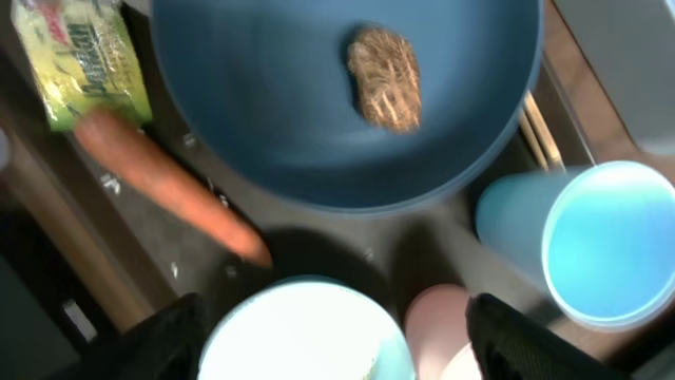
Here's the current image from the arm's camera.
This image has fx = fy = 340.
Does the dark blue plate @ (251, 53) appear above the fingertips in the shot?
yes
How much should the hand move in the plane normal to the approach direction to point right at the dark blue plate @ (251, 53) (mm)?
left 54 mm, then up 55 mm
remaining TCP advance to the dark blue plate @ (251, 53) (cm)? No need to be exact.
16 cm
